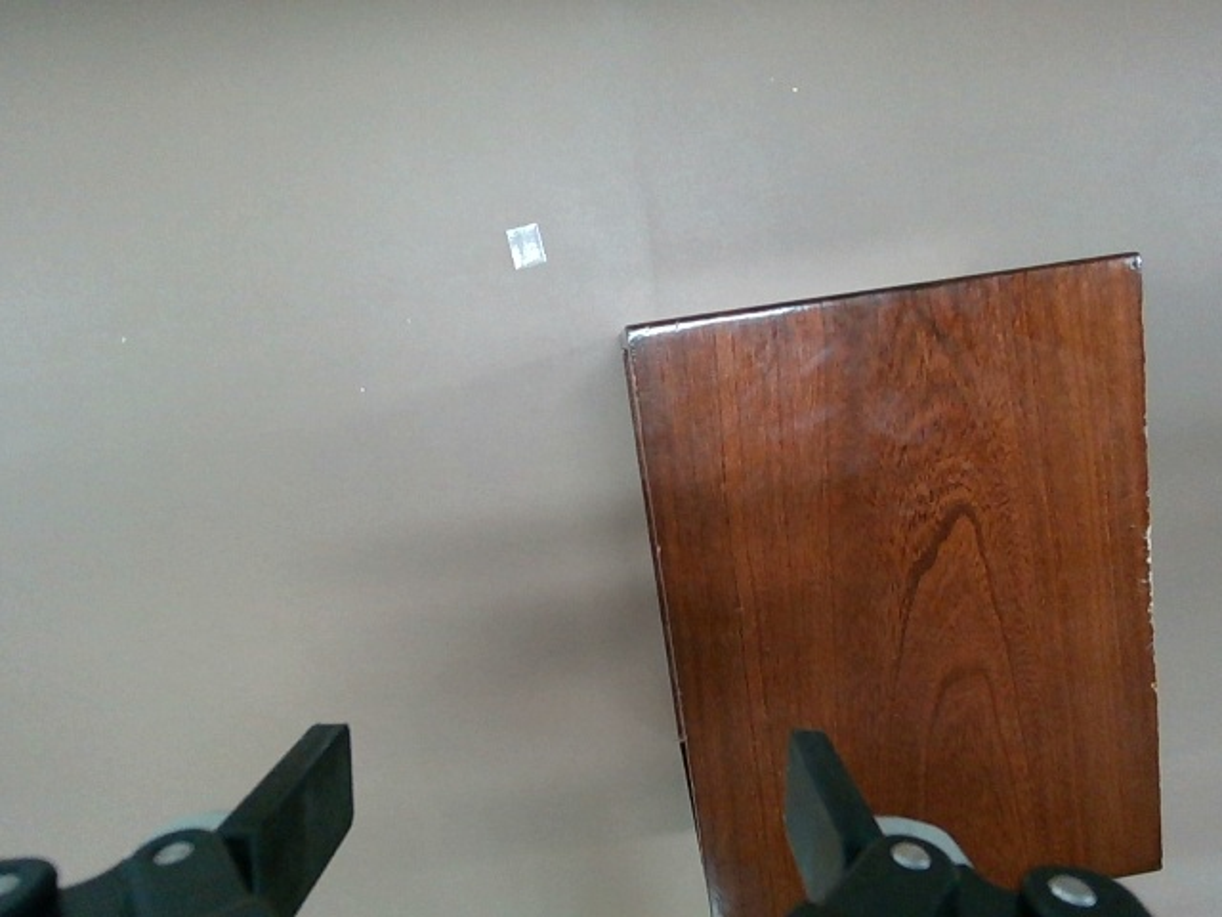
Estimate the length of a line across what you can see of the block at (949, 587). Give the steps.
Physical span ≈ 25.6 cm
Edge pixels: (664, 625), (1149, 561)
Span in pixels = √((1149 - 664)² + (625 - 561)²) = 489 px
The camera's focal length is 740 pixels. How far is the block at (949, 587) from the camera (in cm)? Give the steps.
Distance from the camera = focal length · physical span / span in pixels = 740 · 25.6 / 489 = 38.7 cm
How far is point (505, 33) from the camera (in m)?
0.53
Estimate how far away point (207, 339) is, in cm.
55.8
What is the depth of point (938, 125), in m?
0.55
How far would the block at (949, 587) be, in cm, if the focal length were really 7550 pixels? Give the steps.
Distance from the camera = focal length · physical span / span in pixels = 7550 · 25.6 / 489 = 395.3 cm
